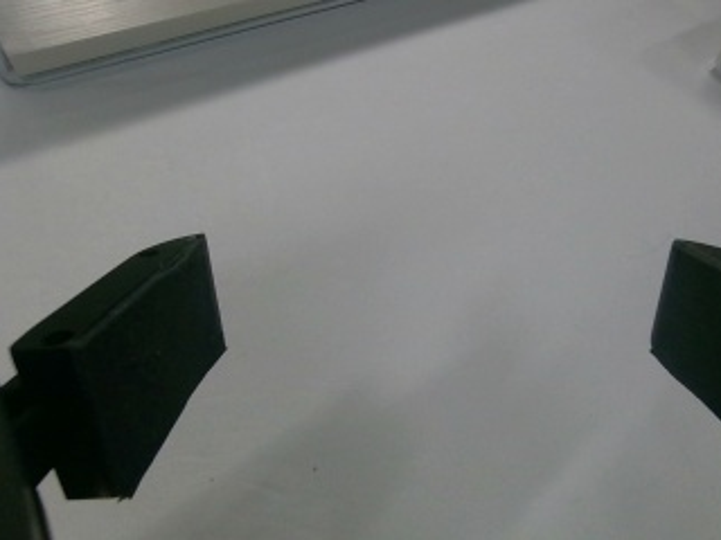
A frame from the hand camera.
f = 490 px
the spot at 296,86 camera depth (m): 0.24
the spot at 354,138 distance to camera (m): 0.22
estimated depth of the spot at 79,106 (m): 0.22
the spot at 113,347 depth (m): 0.07
